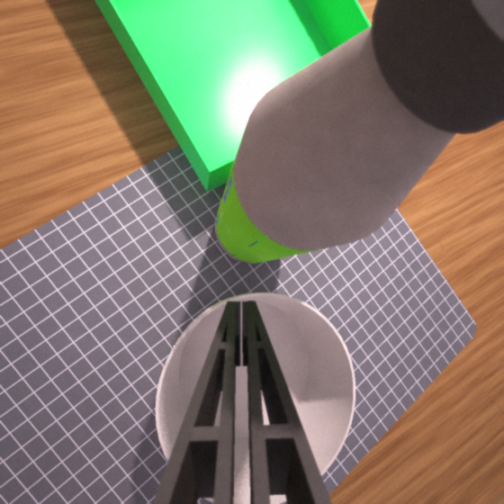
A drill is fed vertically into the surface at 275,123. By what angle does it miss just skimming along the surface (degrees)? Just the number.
24

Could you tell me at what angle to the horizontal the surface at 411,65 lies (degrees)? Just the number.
90

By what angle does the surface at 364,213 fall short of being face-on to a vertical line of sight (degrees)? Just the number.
66

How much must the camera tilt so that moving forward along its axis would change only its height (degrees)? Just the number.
13

